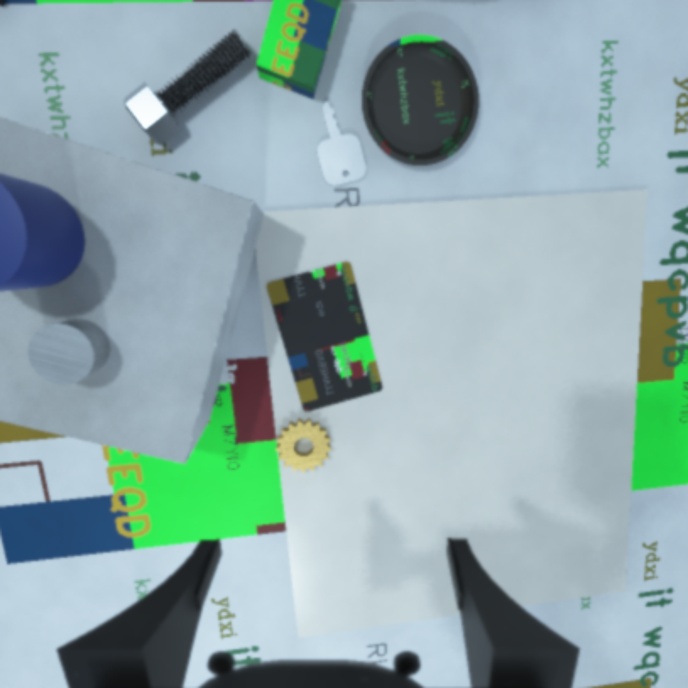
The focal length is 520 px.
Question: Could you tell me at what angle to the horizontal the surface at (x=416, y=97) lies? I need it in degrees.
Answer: 0

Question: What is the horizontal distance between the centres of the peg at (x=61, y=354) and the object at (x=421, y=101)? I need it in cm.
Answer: 22

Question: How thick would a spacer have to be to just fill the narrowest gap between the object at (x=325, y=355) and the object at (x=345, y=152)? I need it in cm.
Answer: 4

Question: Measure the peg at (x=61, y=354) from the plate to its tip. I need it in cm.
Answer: 2

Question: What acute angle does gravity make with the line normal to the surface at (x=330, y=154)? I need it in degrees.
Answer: 0

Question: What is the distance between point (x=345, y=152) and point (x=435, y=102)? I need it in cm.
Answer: 6

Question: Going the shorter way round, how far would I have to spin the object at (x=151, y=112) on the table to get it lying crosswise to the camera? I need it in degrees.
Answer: 37

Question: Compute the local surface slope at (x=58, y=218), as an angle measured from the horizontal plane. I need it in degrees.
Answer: 90

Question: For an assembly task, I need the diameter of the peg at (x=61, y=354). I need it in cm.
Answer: 3

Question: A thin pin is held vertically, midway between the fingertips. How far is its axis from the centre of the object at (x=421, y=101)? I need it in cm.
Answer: 18

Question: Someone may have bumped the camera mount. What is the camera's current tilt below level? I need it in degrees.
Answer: 80

